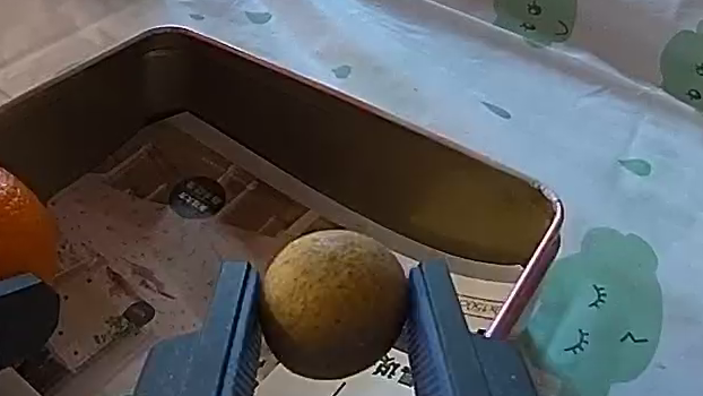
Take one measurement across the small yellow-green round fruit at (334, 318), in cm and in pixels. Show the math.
True size ≈ 2.6 cm
Endpoints: (330, 228), (337, 380)
Size in pixels = √((337 - 330)² + (380 - 228)²) = 152 px
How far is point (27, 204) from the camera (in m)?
0.143
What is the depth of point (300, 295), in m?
0.109
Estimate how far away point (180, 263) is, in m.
0.205
